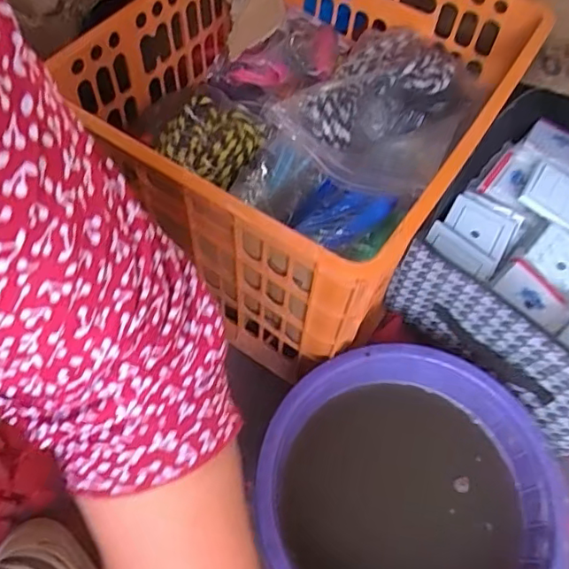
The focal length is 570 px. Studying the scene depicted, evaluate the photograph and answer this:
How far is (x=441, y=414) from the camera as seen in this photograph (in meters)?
0.639

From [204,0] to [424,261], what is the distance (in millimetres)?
426

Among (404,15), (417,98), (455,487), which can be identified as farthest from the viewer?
(404,15)

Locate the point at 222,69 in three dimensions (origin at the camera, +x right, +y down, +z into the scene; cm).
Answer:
(-8.6, -29.8, 77.8)

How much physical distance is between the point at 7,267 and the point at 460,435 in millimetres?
559

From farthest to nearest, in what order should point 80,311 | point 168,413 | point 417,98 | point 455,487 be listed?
point 417,98 → point 455,487 → point 168,413 → point 80,311

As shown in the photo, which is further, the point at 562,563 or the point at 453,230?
the point at 453,230

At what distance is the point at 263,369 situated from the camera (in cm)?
71.3

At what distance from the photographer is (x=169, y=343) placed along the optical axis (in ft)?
0.834

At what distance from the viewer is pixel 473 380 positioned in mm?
622

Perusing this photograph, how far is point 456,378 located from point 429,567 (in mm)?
189

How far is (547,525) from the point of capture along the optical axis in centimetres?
56.0

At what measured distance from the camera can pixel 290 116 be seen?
2.070ft

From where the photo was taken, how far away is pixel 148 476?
0.265 metres

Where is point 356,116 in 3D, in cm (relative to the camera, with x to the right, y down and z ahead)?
(9.0, -21.1, 70.8)

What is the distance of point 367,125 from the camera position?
27.11 inches

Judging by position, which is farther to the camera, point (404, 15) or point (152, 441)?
point (404, 15)

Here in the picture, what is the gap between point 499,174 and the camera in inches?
31.01

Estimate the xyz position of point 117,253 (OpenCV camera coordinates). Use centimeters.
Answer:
(-6.6, -1.2, 22.4)

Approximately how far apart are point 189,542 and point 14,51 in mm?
221

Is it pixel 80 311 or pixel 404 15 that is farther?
pixel 404 15

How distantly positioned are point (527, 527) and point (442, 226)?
0.342 m

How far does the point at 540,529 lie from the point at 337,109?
0.486 m
